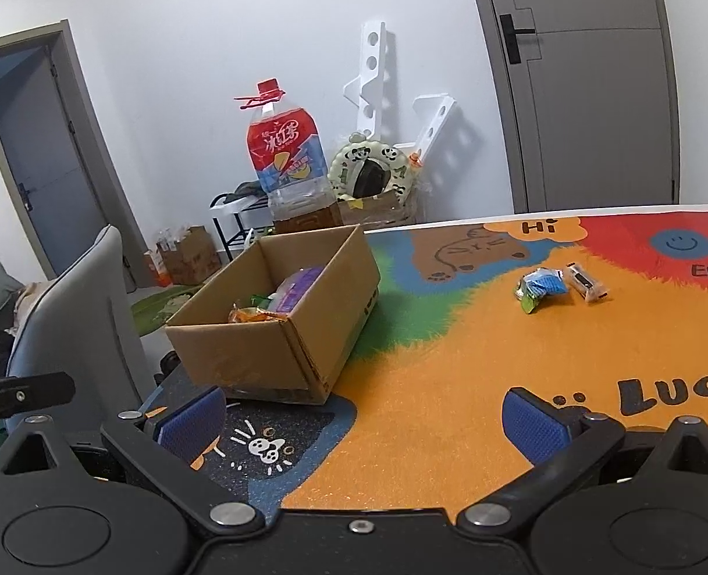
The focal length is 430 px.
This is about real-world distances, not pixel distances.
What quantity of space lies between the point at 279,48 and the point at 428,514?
231.7cm

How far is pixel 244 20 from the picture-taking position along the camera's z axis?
1.923 metres

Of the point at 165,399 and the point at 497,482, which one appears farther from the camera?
the point at 165,399

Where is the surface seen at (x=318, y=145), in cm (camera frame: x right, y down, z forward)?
(-5.3, -21.0, 61.8)

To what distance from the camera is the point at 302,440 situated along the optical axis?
0.372m

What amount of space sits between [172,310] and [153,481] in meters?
2.611

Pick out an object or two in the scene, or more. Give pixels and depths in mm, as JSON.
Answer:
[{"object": "open brown cardboard box", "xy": [279, 321], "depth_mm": 352}, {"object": "colourful tabletop", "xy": [465, 367], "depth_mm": 400}]

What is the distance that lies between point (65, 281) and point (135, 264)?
2.631 metres

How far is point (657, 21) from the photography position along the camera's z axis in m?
1.297

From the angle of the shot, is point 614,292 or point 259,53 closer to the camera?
point 614,292

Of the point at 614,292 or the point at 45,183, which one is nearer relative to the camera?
the point at 614,292

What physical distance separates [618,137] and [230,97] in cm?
202.3

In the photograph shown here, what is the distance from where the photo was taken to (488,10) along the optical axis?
1.574 meters

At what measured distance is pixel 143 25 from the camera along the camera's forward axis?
2078 mm

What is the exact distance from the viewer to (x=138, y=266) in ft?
9.476

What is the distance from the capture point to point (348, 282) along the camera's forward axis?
45.6cm

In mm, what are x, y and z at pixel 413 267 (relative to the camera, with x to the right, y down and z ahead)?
(82, -28, 601)

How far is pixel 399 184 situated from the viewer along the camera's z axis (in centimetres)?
185.0
